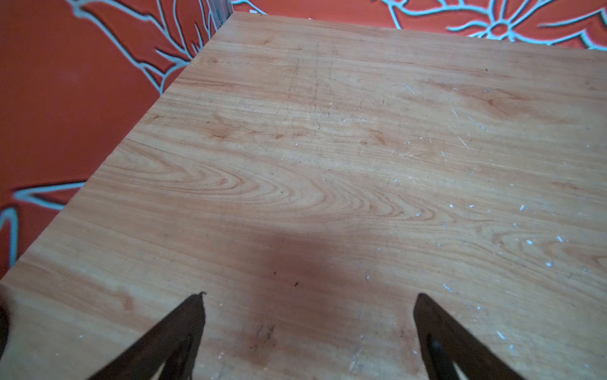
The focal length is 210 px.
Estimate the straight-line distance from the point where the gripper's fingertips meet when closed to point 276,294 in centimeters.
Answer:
7.8

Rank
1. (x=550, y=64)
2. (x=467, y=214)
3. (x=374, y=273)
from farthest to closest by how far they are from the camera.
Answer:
1. (x=550, y=64)
2. (x=467, y=214)
3. (x=374, y=273)

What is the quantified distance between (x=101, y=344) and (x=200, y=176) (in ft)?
0.454

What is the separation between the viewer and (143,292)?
6.56 inches

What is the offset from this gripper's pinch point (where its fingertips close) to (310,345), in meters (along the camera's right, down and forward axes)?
(0.003, 0.054, 0.052)

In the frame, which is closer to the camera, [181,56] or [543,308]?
[543,308]

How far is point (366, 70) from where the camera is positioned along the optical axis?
0.308 meters

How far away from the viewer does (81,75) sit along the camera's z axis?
0.769 feet

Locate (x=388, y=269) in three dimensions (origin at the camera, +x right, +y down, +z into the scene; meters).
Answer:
(0.065, 0.064, 0.170)

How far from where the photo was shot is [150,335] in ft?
0.233

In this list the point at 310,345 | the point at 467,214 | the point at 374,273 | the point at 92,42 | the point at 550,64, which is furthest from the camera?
the point at 550,64

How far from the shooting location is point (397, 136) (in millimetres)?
241

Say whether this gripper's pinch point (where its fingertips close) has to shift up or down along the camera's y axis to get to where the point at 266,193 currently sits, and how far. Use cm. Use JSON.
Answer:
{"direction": "up", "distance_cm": 4.2}

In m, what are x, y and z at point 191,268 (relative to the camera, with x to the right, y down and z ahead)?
(-0.096, 0.065, 0.175)

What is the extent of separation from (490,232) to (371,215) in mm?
100

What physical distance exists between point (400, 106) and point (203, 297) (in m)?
0.282

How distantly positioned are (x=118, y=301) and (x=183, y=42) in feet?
1.191

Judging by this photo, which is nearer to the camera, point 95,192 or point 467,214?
point 467,214

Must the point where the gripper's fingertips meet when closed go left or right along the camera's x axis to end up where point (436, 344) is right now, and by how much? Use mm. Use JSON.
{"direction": "right", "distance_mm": 48}

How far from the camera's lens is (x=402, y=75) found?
0.299 m

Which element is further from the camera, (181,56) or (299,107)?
(181,56)

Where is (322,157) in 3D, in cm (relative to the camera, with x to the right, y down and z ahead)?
(1.7, -2.6, 22.9)

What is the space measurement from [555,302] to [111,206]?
381 mm

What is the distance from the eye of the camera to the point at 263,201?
0.204 metres

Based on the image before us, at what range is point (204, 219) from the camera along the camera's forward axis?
0.644 feet

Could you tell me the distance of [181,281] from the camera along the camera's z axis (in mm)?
170

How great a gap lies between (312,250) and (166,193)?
154mm
